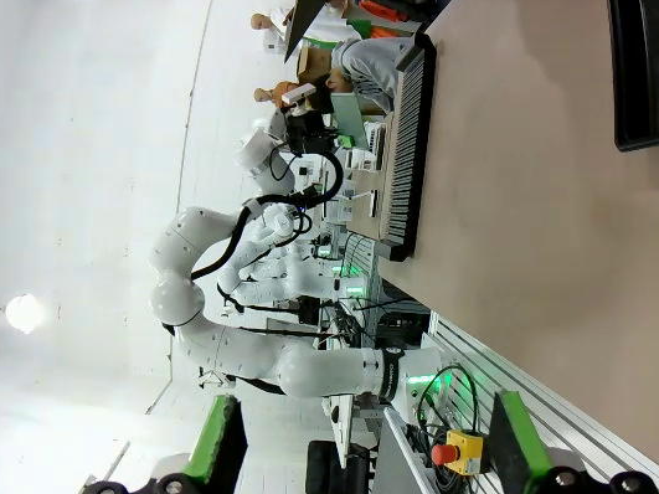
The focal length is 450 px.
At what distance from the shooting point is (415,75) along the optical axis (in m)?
0.921

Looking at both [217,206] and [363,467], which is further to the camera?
[217,206]

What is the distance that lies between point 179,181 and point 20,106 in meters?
2.527

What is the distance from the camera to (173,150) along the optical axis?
5.183m

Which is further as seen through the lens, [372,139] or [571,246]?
[372,139]

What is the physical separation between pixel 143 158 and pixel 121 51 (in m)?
1.446

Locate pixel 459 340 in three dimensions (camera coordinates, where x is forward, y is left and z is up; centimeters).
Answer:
(95.1, -29.0, -20.7)

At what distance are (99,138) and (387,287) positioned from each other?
4.522 m

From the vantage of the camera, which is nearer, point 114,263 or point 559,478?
point 559,478

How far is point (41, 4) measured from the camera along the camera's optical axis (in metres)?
4.492

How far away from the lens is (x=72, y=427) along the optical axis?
12.690 feet

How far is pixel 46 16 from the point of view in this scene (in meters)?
4.541

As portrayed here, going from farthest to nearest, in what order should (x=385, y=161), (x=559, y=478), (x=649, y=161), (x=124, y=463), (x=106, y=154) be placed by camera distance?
(x=106, y=154)
(x=124, y=463)
(x=385, y=161)
(x=649, y=161)
(x=559, y=478)

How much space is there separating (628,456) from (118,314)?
593.0 cm

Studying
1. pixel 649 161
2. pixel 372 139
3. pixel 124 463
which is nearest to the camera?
pixel 649 161

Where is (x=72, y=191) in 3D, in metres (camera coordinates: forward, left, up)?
(5.010, 3.266, 0.748)

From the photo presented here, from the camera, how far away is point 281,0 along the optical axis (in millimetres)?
5106

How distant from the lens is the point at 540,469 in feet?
0.314

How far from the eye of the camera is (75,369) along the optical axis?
5.238 metres

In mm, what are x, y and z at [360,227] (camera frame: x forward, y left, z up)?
(2563, -178, 112)

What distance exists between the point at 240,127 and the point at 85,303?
304.7 centimetres

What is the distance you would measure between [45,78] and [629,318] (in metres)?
6.317

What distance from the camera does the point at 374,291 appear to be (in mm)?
2119
